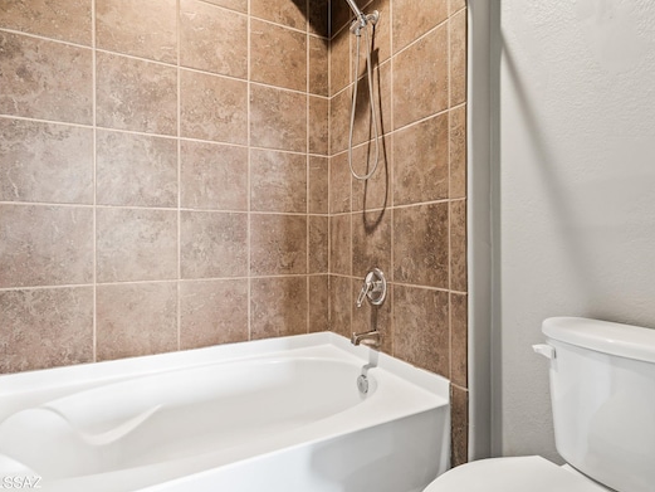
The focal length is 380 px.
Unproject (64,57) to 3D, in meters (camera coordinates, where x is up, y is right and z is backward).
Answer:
(0.69, -0.96, -1.41)

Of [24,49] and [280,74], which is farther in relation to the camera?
[280,74]

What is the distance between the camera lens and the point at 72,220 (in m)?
1.45

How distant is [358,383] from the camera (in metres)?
1.56

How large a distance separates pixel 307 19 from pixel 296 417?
1.88 metres

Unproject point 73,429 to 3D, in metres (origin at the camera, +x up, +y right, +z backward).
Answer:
(-0.62, -0.85, -1.32)

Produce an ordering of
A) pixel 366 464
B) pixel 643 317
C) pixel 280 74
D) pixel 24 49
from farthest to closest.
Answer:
pixel 280 74
pixel 24 49
pixel 366 464
pixel 643 317

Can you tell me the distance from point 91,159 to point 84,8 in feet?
1.85

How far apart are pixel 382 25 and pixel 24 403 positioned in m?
1.91

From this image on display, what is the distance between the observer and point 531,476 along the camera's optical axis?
0.88 metres

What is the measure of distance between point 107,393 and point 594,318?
5.20 feet

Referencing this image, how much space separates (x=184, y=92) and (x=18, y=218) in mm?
771

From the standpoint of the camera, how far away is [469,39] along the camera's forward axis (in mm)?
1190

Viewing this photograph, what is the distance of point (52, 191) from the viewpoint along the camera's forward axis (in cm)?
142

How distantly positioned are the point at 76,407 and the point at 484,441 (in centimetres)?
138

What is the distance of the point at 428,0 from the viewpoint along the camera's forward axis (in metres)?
1.34

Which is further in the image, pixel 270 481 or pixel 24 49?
pixel 24 49

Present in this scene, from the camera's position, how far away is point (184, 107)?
1.61 m

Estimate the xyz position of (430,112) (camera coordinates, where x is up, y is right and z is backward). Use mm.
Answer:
(468, 363, -1331)

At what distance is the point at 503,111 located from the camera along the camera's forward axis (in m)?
1.19

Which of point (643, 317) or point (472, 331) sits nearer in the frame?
point (643, 317)

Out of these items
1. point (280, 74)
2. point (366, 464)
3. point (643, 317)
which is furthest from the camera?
point (280, 74)

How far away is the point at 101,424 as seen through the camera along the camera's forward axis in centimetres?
139
